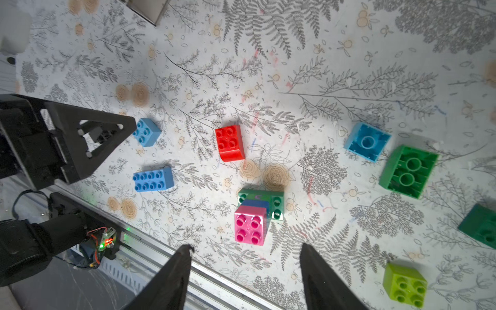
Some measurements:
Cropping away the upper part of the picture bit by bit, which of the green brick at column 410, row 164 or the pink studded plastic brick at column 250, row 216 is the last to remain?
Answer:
the pink studded plastic brick
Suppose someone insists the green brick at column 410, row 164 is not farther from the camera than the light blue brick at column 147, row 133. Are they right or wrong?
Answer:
right
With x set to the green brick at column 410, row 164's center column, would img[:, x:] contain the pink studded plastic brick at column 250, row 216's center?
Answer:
no
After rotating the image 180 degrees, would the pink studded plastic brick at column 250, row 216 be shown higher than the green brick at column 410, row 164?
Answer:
yes
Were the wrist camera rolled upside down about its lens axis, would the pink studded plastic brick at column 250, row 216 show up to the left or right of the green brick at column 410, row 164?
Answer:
right
